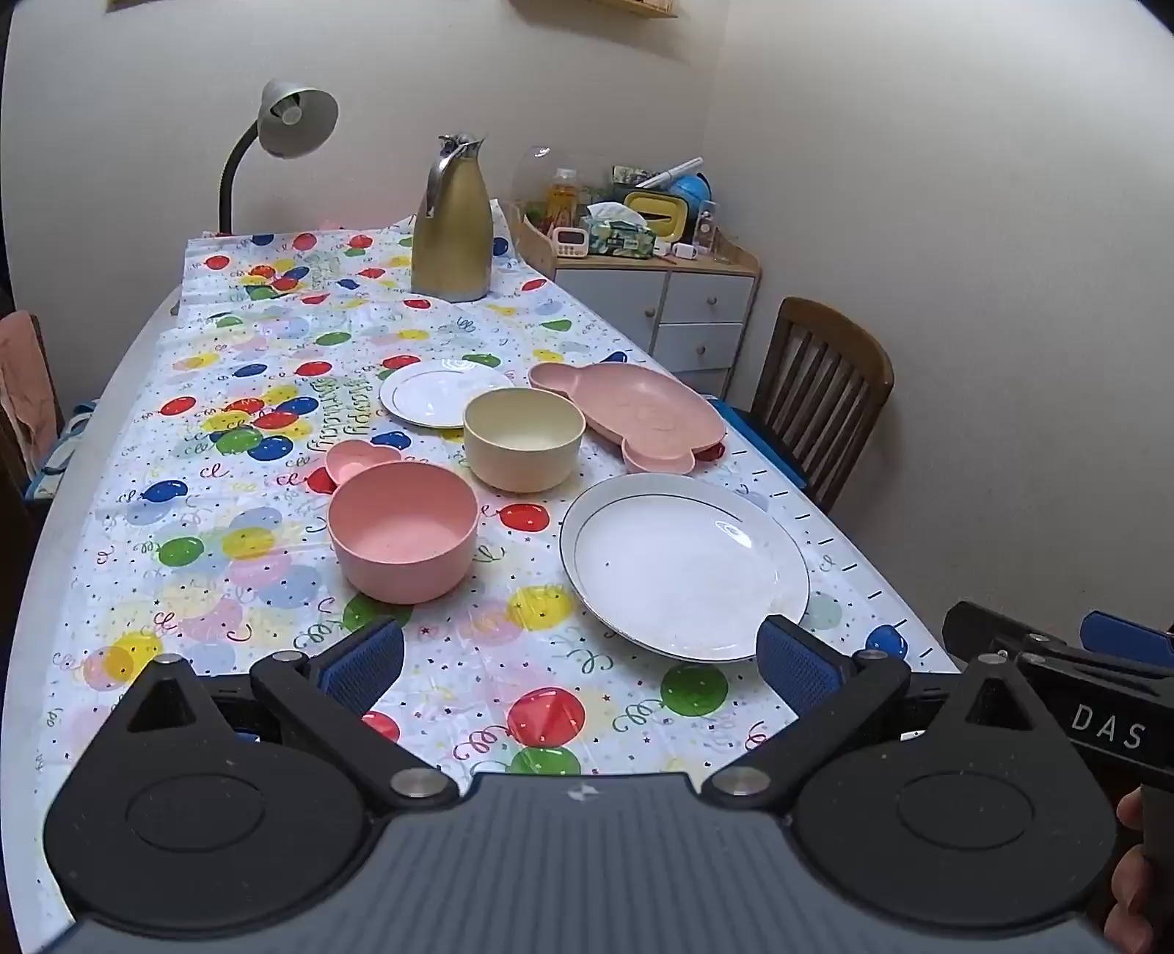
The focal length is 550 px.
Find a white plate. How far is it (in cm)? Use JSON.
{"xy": [679, 564], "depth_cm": 44.3}
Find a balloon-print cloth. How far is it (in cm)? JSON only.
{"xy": [205, 558], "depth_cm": 36.4}
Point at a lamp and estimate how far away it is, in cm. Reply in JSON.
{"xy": [295, 120], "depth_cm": 65.8}
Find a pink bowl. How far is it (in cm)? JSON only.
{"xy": [401, 525], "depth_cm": 42.2}
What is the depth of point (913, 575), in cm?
105.6
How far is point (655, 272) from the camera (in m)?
1.152
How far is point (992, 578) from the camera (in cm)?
87.1
